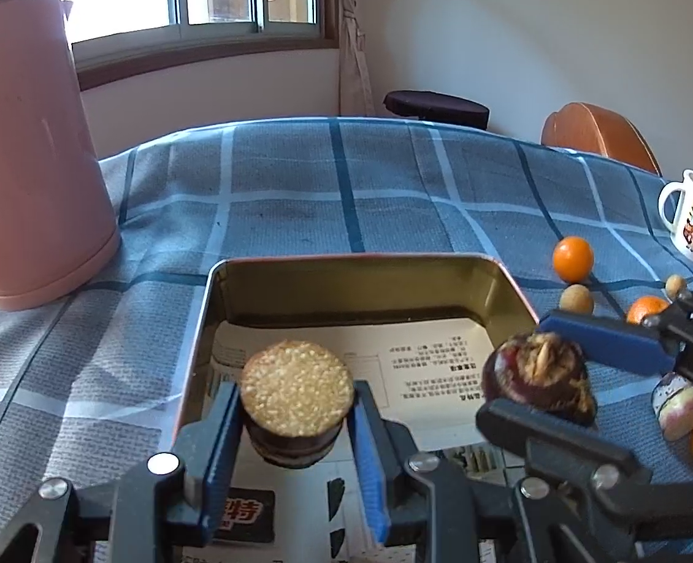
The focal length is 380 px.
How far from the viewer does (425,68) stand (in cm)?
213.8

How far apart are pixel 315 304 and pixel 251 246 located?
93 millimetres

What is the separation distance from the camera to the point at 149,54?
2.953 feet

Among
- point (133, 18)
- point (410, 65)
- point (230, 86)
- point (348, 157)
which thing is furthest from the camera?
point (410, 65)

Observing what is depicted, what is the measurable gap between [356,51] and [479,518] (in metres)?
2.41

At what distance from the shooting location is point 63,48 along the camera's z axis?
6.58 inches

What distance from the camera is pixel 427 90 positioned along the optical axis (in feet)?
7.28

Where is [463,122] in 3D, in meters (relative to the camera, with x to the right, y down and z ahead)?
(0.653, -0.848, 1.830)

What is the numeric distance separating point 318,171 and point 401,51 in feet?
7.62

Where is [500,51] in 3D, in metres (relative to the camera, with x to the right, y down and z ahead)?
(1.015, -1.424, 1.887)

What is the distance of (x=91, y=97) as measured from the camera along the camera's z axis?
773mm

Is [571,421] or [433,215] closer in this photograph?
[571,421]

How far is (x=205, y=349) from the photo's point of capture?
14.6 centimetres

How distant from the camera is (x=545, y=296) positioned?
0.24 meters

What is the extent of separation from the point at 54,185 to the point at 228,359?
0.17m

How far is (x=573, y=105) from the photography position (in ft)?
4.30

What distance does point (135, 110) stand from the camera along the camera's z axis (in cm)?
93.5

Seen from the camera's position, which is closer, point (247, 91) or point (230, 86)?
point (230, 86)

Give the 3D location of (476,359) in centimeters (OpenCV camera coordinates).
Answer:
(7.2, 4.1, 19.2)

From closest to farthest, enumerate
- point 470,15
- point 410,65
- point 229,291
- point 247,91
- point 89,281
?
1. point 229,291
2. point 89,281
3. point 247,91
4. point 470,15
5. point 410,65

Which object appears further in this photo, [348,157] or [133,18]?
[133,18]

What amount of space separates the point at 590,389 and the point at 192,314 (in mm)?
200

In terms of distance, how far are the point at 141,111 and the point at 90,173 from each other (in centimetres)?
97.1
